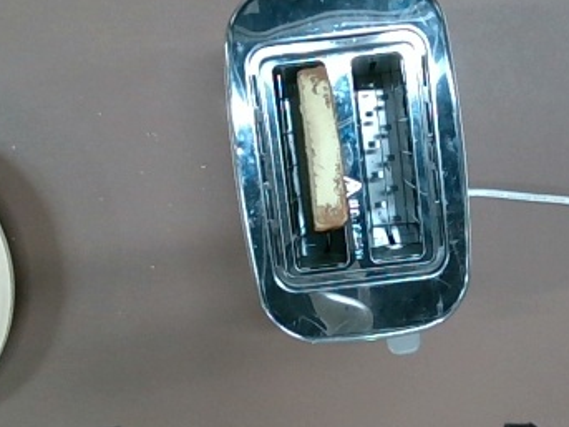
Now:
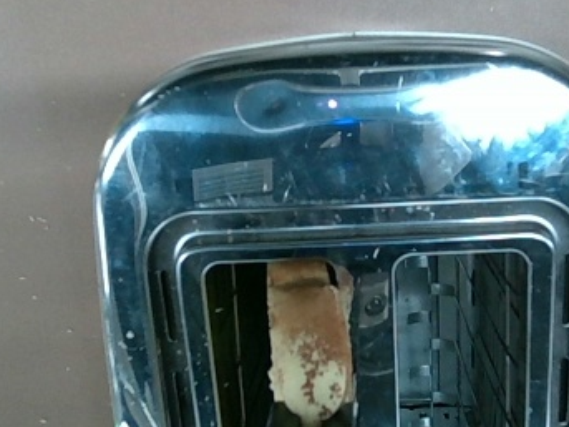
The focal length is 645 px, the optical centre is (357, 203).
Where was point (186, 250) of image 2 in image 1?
[264, 63]
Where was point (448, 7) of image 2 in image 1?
out of view
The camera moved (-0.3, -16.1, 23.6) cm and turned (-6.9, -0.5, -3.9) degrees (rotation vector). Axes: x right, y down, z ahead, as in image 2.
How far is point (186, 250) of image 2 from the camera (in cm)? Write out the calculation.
Match in image 1: (264, 63)
Lens distortion: small
Without the rotation = (264, 63) rotated by (6.9, 0.5, 3.9) degrees = (279, -27)
Parallax in y = -27 − 250 = -277 px
Pixels from centre = -27 − 203 = -230 px
Depth = (focal length × move down − pixels from centre × move ahead) ÷ parallax = (645 × (-16.1) − (-230) × 23.6) ÷ (-277) = (-10384.5 − (-5428)) ÷ (-277) = -4956.5 ÷ (-277) = 17.9 cm
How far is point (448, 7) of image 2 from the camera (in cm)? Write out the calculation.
Match in image 1: out of view, so can't triangulate
Estimated depth ≈ 32.9 cm
